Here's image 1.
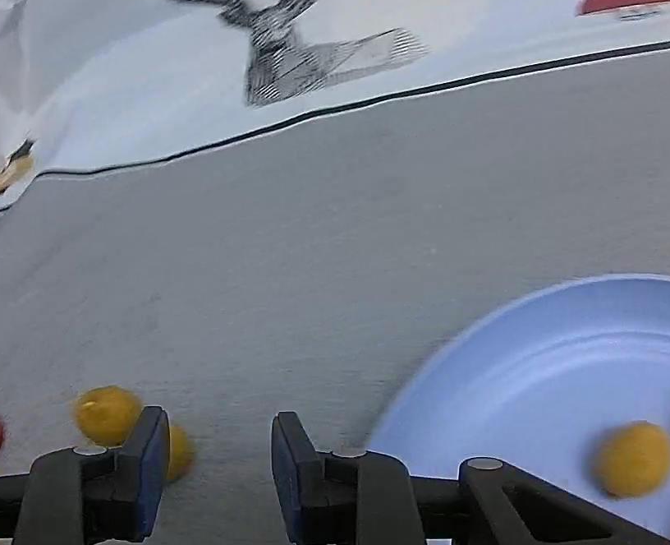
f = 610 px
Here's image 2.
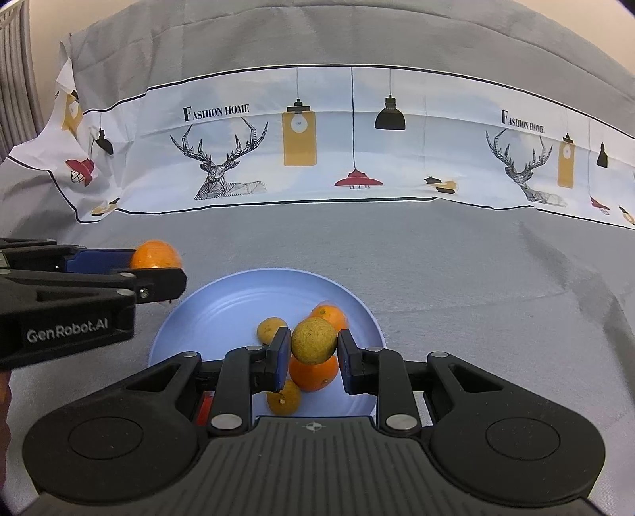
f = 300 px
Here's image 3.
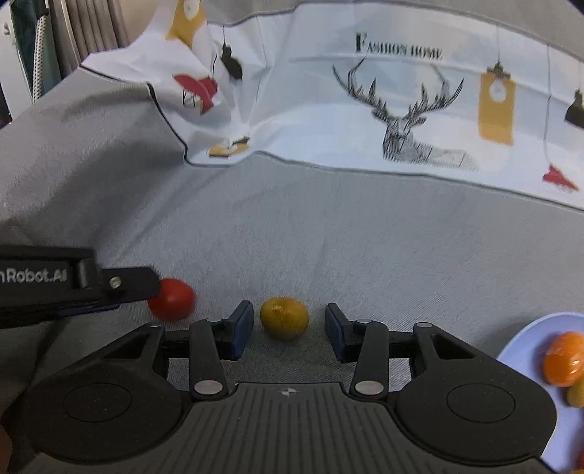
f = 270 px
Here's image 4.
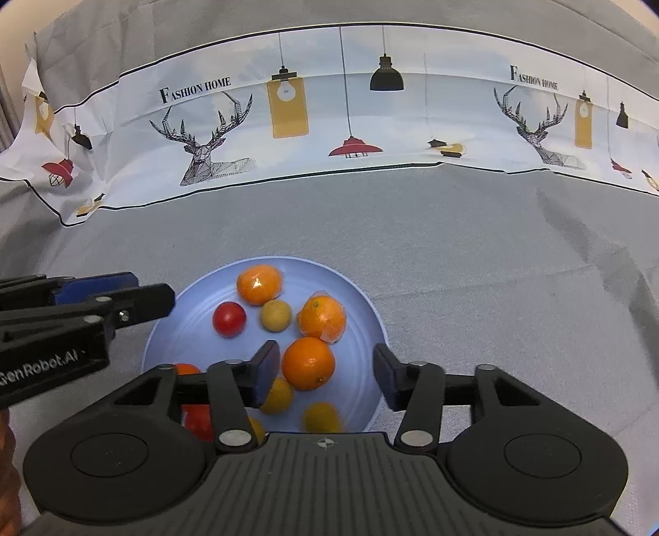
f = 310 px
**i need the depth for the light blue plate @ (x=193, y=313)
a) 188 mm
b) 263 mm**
b)

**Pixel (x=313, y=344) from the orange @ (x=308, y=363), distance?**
14 mm.

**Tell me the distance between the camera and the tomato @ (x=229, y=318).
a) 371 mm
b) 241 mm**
b)

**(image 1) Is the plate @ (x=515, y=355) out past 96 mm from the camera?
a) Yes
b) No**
a)

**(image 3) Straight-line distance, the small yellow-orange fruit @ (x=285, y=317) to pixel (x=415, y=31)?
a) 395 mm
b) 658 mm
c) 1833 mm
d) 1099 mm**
a)

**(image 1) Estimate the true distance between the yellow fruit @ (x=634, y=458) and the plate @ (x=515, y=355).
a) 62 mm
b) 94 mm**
a)

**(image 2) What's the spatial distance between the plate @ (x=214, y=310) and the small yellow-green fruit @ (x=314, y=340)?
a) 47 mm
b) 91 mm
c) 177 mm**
c)

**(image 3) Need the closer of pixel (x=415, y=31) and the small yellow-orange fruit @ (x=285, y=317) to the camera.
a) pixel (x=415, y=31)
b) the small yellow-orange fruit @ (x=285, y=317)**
b)

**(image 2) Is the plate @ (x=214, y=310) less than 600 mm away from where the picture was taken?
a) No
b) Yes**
b)

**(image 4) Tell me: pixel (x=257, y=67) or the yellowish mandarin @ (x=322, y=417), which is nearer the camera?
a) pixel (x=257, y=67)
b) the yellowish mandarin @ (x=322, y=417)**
b)

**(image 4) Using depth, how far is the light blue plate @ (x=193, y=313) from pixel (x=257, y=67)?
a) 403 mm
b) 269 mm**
a)

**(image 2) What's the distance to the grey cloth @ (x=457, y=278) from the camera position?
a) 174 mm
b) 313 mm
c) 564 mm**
b)

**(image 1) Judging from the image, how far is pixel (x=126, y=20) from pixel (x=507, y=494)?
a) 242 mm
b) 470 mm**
b)

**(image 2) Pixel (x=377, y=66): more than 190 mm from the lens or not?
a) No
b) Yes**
b)

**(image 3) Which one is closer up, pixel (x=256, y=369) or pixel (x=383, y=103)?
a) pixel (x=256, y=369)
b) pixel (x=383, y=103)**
a)

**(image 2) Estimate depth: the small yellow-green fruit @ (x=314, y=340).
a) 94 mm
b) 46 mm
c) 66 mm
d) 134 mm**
d)

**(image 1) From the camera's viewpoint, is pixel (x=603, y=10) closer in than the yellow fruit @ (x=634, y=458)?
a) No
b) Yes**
a)

